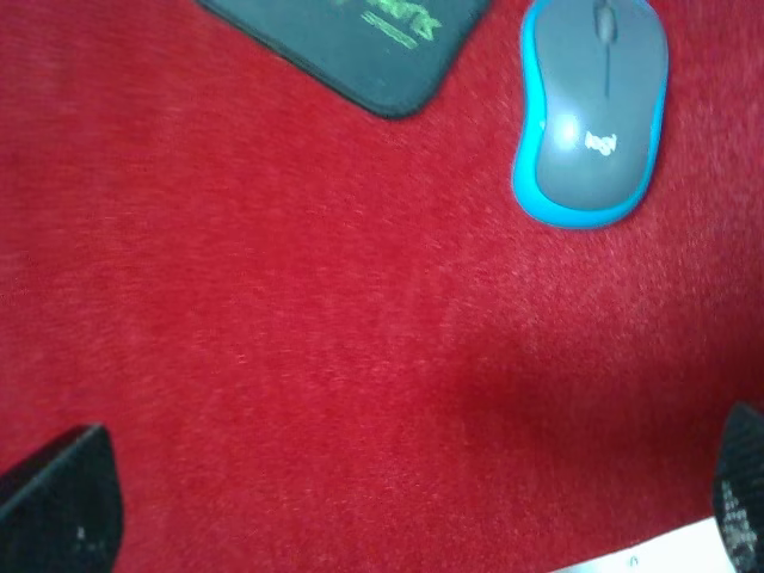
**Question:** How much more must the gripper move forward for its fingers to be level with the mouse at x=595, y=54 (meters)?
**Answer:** The forward distance from the fingertips along the gripper's pointing direction to the mouse at x=595, y=54 is 0.181 meters.

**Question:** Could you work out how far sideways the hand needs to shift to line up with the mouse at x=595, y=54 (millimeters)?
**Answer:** For the fingers to line up with the mouse at x=595, y=54, the hand should shift 74 millimeters right.

